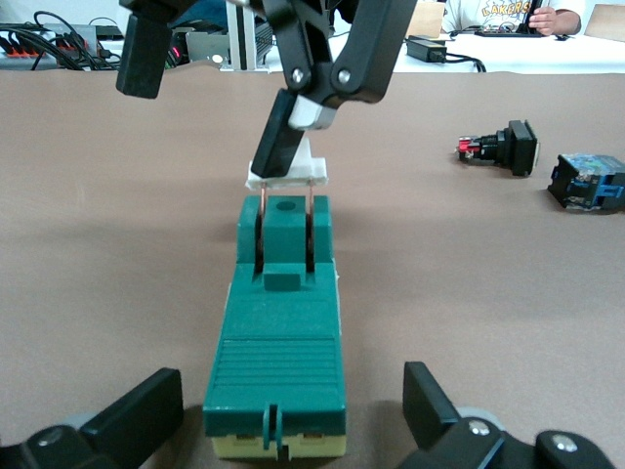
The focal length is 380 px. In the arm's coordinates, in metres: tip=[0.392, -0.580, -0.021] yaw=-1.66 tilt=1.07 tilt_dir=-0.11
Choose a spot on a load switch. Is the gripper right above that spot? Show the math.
Load switch: at (278, 342)
Going straight down, the gripper lands at: (291, 381)
Offset right in the picture ≈ -0.004 m
Offset up in the picture ≈ -0.012 m (as if seen from straight overhead; perspective puts the point's pixel above the landing spot)
Picture right, in the arm's axes = (cos(yaw), sin(yaw)) = (cos(-1.66), sin(-1.66)) = (-0.089, -0.996)
Picture up, in the arm's axes = (-sin(yaw), cos(yaw)) = (0.996, -0.089)
Move = offset right × picture right + offset up × picture up = -0.004 × (-0.089, -0.996) + (-0.012) × (0.996, -0.089) = (-0.012, 0.005) m
Target = tip + move = (0.392, -0.580) + (-0.012, 0.005) = (0.380, -0.575) m
Length of the move = √((-0.012)² + 0.005²) = 0.013 m
Lined up (within 0.02 m)? 0.013 < 0.02, so yes
